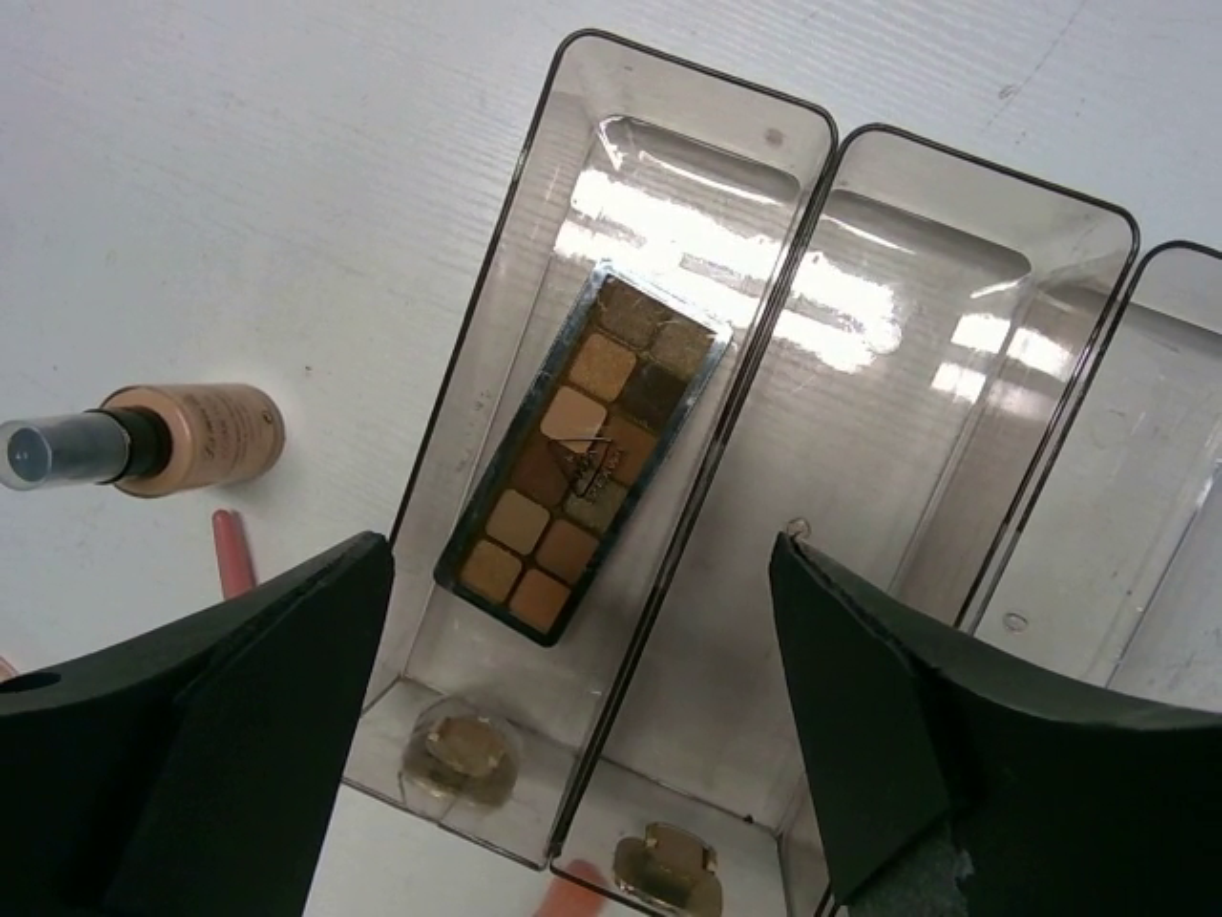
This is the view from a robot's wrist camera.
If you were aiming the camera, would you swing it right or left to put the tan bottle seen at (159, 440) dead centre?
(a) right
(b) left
(b) left
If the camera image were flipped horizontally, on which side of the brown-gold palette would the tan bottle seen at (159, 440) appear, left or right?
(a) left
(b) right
(b) right
